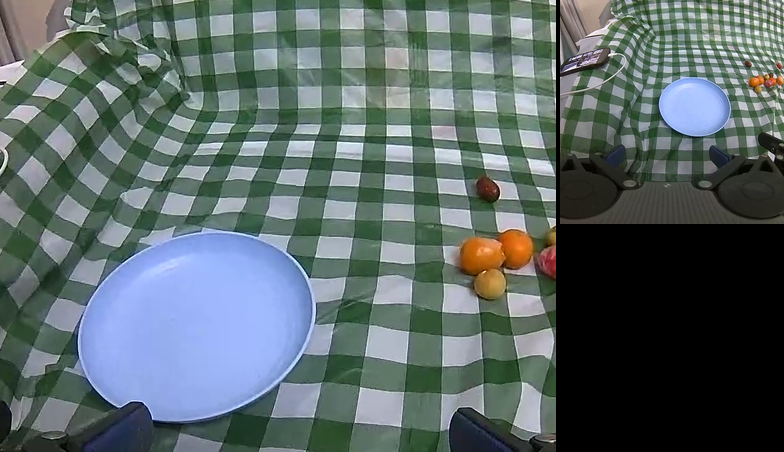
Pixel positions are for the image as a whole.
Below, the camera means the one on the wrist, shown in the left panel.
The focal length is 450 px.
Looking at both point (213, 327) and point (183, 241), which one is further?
point (183, 241)

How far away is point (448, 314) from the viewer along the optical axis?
1.194ft

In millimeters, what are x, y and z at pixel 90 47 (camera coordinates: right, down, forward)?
(-248, -246, 543)

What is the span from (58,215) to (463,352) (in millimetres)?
415

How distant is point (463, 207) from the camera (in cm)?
47.2

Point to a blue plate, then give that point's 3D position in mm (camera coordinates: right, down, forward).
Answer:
(196, 326), at (-70, 84, 379)

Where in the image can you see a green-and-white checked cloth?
(398,94)

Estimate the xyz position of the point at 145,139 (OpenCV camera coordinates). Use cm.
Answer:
(-18.1, -12.3, 60.5)

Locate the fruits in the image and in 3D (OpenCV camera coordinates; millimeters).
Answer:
(554, 253), at (260, 17, 376)

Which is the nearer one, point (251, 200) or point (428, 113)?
point (251, 200)

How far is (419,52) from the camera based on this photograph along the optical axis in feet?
1.976

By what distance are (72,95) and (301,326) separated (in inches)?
15.70

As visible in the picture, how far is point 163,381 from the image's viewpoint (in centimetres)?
33.7

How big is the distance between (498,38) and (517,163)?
201 mm

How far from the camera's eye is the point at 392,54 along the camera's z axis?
60.9 cm

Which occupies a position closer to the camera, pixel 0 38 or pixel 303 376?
pixel 303 376

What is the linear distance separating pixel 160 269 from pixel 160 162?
208mm

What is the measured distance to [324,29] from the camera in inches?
24.29

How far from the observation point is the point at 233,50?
64.2 cm

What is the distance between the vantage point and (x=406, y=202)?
487 millimetres
